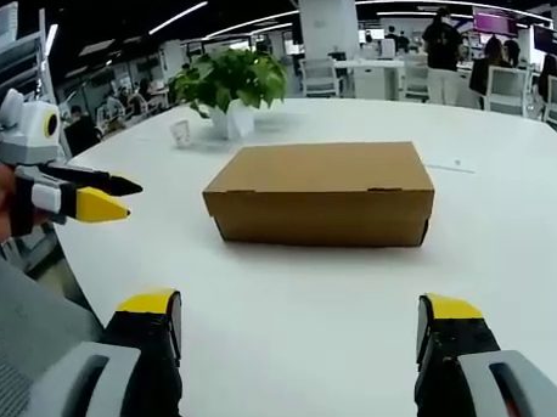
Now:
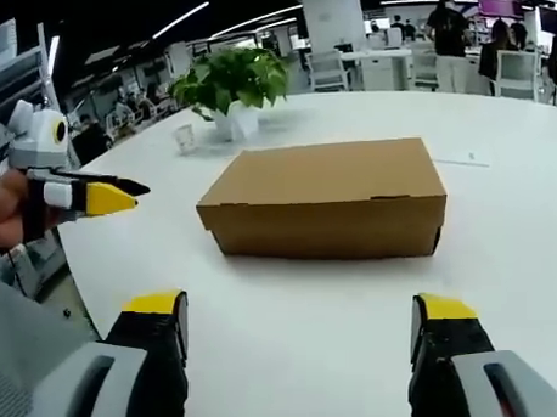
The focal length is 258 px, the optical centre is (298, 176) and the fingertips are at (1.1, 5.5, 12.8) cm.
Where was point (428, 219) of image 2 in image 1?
[418, 212]
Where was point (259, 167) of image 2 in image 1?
[261, 160]
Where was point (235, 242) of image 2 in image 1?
[236, 229]
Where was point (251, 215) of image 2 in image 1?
[254, 203]
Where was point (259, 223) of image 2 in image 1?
[261, 210]
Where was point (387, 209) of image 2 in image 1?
[381, 201]
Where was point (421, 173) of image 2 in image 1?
[412, 171]
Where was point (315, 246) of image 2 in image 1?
[313, 234]
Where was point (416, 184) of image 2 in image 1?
[407, 181]
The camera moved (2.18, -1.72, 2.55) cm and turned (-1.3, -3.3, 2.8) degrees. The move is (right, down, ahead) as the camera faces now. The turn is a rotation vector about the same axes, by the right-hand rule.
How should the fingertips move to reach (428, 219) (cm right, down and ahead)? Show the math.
Same point in image 1: (418, 212)
Lens distortion: too large to triangulate
Depth by eye ≈ 24.7 cm
Right of the camera ≈ 13.8 cm
Down from the camera ≈ 4.6 cm
From the fingertips = (right, down, depth) − fingertips = (13.8, 4.6, 24.7) − (1.1, 5.5, 12.8) = (12.7, -0.9, 11.9) cm
Between the fingers? no
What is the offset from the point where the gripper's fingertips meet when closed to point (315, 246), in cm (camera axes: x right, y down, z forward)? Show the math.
Same point in image 1: (313, 234)
Lens distortion: small
Without the rotation = (313, 234) rotated by (1.3, 3.3, -2.8) degrees = (331, 227)
Shift in y = 227 − 246 = -19 px
Pixels from centre = 227 − 176 = 51 px
Depth = (focal length × move down − pixels from centre × move ahead) / shift = (258 × (-1.72) − 51 × 2.55) / (-19) = (-443.76 − 130.05) / (-19) = -573.81 / (-19) = 30.2 cm
Right of the camera ≈ 2.0 cm
Down from the camera ≈ 8.4 cm
From the fingertips = (right, down, depth) − fingertips = (2.0, 8.4, 30.2) − (1.1, 5.5, 12.8) = (0.9, 2.9, 17.4) cm
Between the fingers? no
